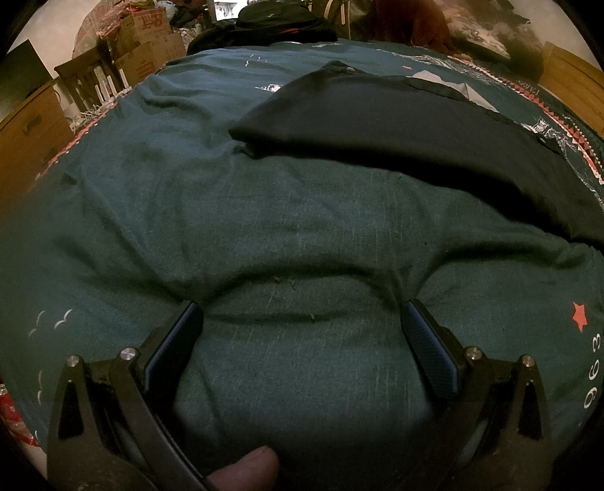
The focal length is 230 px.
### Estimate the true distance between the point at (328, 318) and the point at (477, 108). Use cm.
about 36.0 centimeters

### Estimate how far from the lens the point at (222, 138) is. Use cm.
about 15.5 centimeters

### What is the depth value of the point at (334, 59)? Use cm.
about 37.5 centimeters

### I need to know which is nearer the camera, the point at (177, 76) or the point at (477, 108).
the point at (477, 108)

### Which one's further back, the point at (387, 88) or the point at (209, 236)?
the point at (387, 88)

